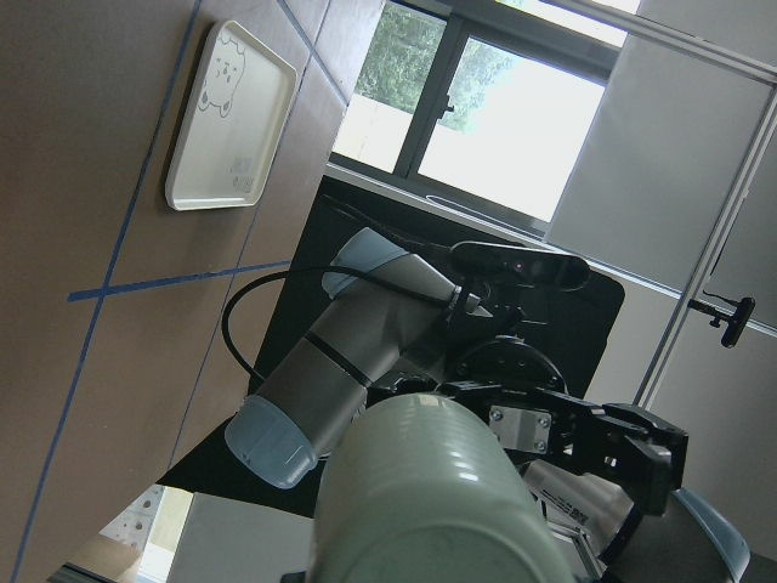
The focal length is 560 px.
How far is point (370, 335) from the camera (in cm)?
47.1
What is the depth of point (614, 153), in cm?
236.2
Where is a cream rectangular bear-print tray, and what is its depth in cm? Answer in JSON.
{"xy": [240, 96], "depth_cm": 73.5}
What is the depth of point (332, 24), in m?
0.997
